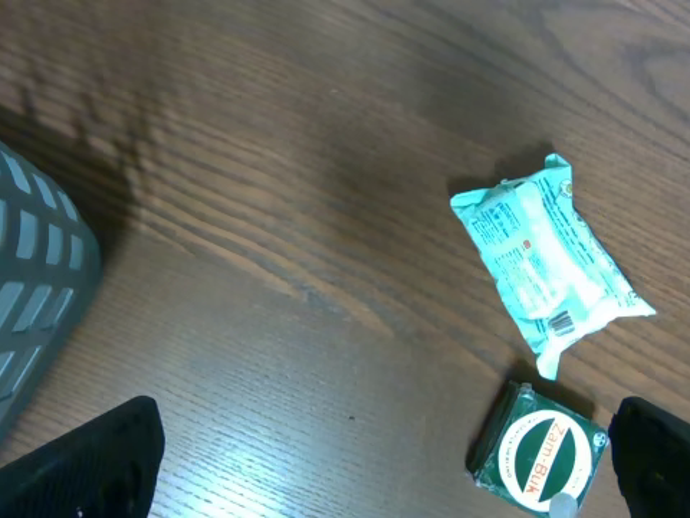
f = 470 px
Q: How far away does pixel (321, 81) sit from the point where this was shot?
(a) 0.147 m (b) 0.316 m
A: (b) 0.316 m
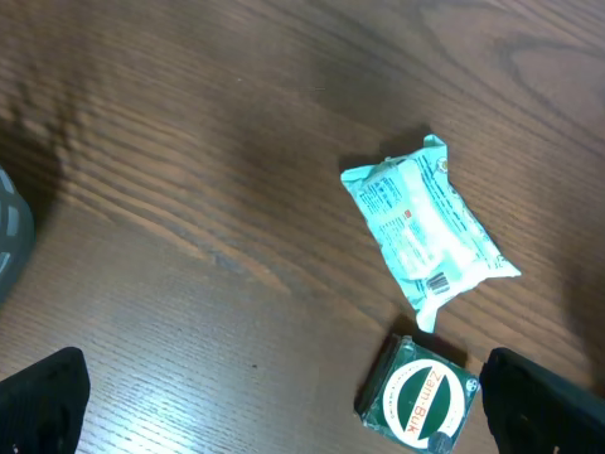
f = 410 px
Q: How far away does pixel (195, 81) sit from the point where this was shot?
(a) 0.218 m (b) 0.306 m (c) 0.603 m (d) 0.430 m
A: (b) 0.306 m
